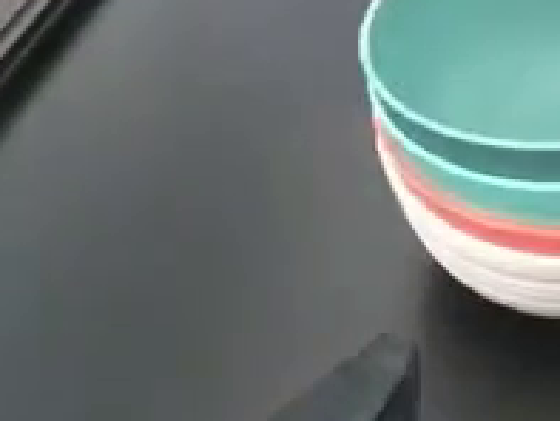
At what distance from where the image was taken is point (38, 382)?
1.321ft

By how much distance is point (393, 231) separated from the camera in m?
0.42

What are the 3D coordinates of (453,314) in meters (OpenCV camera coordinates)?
(0.073, 0.044, 0.382)

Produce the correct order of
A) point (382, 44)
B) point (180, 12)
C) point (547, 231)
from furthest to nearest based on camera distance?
point (180, 12) → point (382, 44) → point (547, 231)

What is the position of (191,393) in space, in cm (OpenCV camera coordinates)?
(-3.2, 7.3, 38.3)

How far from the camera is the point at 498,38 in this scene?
1.262 feet

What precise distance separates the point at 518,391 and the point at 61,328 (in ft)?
0.64

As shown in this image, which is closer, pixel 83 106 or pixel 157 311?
pixel 157 311

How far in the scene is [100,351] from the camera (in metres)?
0.41

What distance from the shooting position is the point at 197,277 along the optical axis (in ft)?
1.40

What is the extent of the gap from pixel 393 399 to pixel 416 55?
0.29 m

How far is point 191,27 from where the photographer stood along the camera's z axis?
56.3 centimetres

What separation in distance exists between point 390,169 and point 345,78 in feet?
0.59

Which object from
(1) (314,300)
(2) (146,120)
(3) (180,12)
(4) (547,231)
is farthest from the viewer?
(3) (180,12)

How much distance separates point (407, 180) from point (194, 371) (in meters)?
0.13

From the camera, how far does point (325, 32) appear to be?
21.12 inches

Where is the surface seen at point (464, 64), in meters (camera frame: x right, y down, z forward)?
(0.077, -0.061, 0.380)

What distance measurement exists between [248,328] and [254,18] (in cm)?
22.6

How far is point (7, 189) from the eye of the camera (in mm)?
491

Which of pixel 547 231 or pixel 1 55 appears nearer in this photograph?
pixel 547 231

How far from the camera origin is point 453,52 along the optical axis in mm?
377

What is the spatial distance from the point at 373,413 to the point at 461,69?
314 mm

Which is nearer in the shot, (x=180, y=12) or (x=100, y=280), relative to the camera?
(x=100, y=280)
